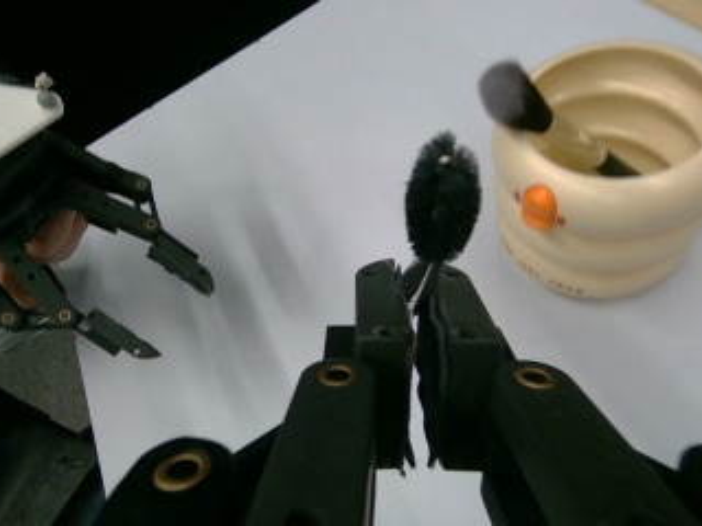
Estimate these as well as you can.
Between the point at (700, 266) and the point at (323, 397), which is at greater depth? the point at (700, 266)
Between the point at (696, 314) and the point at (643, 198), which is at greater depth? the point at (696, 314)
Between the point at (134, 406) and the point at (575, 79), which is at greater depth? the point at (134, 406)
Depth of the point at (571, 141) from the viewer? approx. 0.219 m
What's the 3D distance the point at (323, 397) to the point at (700, 266)? approx. 0.269 m
What's the as-the-crow-flies distance from the point at (575, 79) to the point at (643, 198)? approx. 0.086 m
Between the point at (571, 141) and the point at (696, 314), how far is it? approx. 0.117 m
